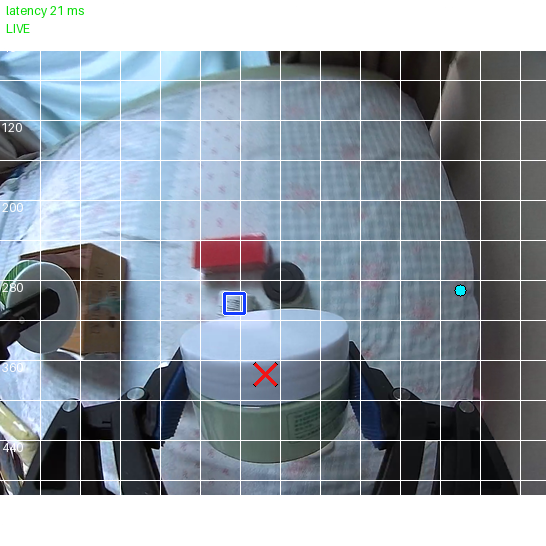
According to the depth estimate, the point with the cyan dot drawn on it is 29.1 cm from the camera.
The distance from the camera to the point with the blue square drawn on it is 29.5 cm.
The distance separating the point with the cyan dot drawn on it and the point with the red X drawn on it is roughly 36.4 cm.
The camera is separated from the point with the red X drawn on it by 7.0 cm.
